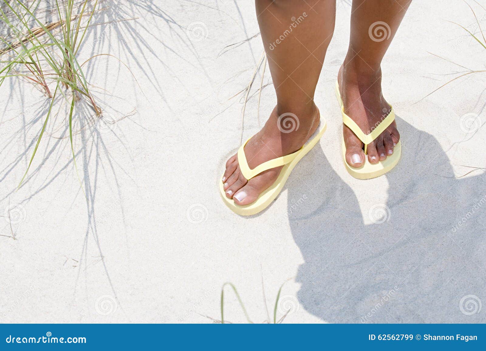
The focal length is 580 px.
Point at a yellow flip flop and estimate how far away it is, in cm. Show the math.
Pixel: (263, 167)
Endpoints: (229, 207), (326, 126)
Size in pixels = √((326 - 229)² + (207 - 126)²) = 126 px
Physical size ≈ 20.5 cm
Distance from the camera = focal length × physical size / size in pixels = 580 × 20.5 / 126 = 94.4 cm
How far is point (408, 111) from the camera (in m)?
1.016
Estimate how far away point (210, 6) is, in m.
1.157
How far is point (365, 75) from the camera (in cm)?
93.2
